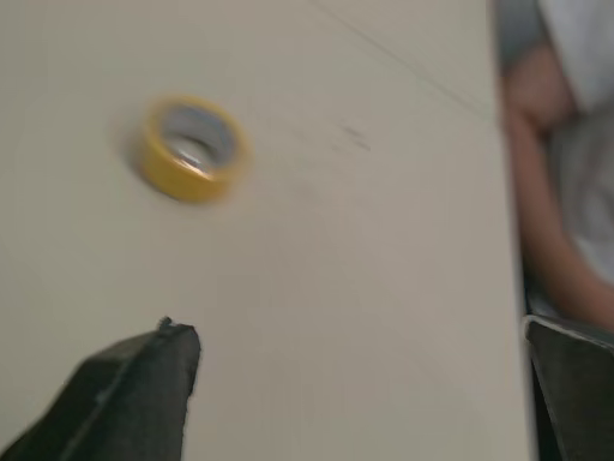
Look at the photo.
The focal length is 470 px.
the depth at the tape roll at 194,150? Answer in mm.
Approximately 202 mm.
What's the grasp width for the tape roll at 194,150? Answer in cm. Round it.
Just about 4 cm.
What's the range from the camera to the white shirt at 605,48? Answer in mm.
Depth: 519 mm.
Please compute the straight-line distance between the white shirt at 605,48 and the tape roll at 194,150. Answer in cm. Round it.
Estimated: 53 cm.
